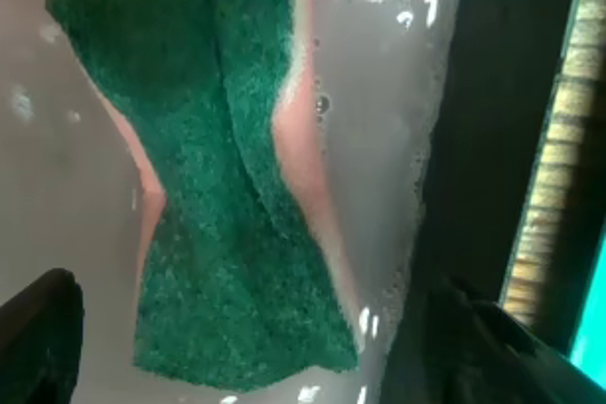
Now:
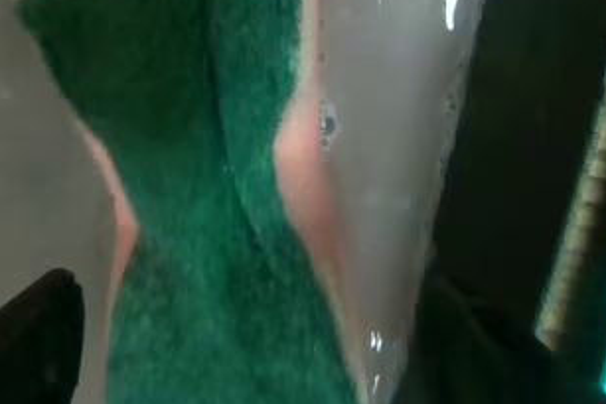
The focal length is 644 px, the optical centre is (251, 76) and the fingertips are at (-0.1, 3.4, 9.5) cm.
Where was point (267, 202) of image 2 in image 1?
[268, 167]
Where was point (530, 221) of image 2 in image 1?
[500, 178]
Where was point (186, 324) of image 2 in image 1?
[203, 274]
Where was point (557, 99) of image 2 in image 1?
[522, 69]
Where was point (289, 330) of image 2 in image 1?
[291, 278]
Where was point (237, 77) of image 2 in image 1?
[240, 59]
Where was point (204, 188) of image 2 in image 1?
[215, 155]
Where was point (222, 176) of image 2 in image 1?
[229, 144]
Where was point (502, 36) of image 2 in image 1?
[478, 12]
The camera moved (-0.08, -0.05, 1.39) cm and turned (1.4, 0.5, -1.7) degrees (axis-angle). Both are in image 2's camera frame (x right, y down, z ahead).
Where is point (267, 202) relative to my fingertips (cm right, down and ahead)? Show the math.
Same point in image 1: (268, 167)
Lens distortion: small
Without the rotation = (268, 167) rotated by (-1.4, -0.5, 1.7) degrees = (259, 183)
Parallax in y = 183 - 202 = -19 px
Pixels from centre = 183 - 76 = 107 px
Depth = (focal length × move down - pixels from centre × move ahead) / parallax = (644 × (-0.05) - 107 × 1.39) / (-19) = (-32.2 - 148.73) / (-19) = -180.93 / (-19) = 9.5 cm
Right of the camera = (x - centre x) × depth / focal length = (267 - 251) × 9.5 / 644 = 0.2 cm
Down from the camera = (y - centre y) × depth / focal length = (202 - 76) × 9.5 / 644 = 1.9 cm
Offset = (right, down, depth) - fingertips = (0.2, 1.9, 9.5) - (-0.1, 3.4, 9.5) = (0.3, -1.5, 0.0) cm
Would closing now pinch that exact spot? maybe
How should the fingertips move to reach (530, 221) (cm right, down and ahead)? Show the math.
Same point in image 1: (500, 178)
Lens distortion: small
Without the rotation = (500, 178) rotated by (-1.4, -0.5, 1.7) degrees = (491, 201)
Parallax in x = 491 - 530 = -39 px
Pixels from centre = 491 - 251 = 240 px
Depth = (focal length × move right - pixels from centre × move ahead) / parallax = (644 × (-0.08) - 240 × 1.39) / (-39) = (-51.52 - 333.6) / (-39) = -385.12 / (-39) = 9.9 cm
Right of the camera = (x - centre x) × depth / focal length = (530 - 251) × 9.9 / 644 = 4.3 cm
Down from the camera = (y - centre y) × depth / focal length = (221 - 76) × 9.9 / 644 = 2.2 cm
Offset = (right, down, depth) - fingertips = (4.3, 2.2, 9.9) - (-0.1, 3.4, 9.5) = (4.4, -1.2, 0.4) cm
Would closing now pinch that exact spot? maybe
